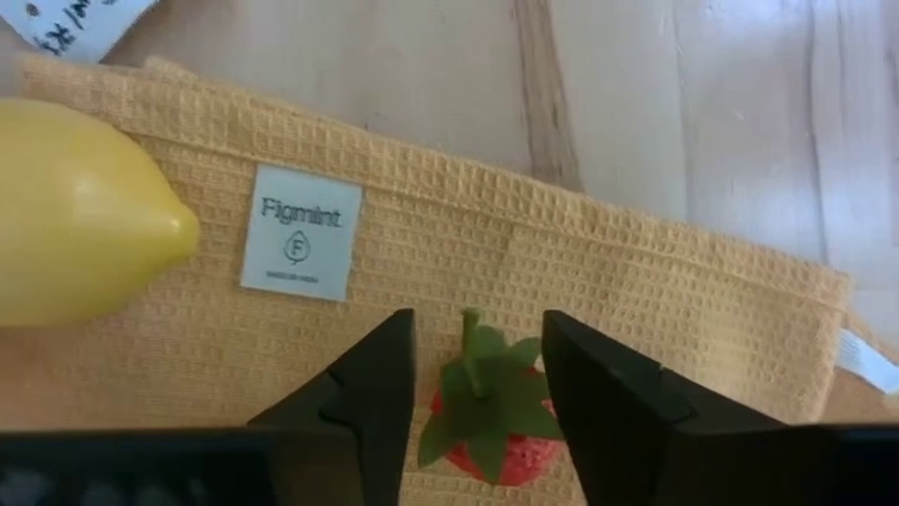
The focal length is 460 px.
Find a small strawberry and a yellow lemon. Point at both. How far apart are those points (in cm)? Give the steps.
Small strawberry: pixel (492, 429), depth: about 10.5 cm
Yellow lemon: pixel (99, 225), depth: about 8.2 cm
Gap in the image plane: about 8.7 cm
Depth gap = 10.5 - 8.2 = 2.3 cm
Straight-line distance = sqrt(gap in the image plane^2 + depth gap^2) = sqrt(8.7^2 + 2.3^2) = 9.0 cm
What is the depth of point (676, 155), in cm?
14.8
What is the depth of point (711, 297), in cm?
13.6
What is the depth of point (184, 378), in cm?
11.1
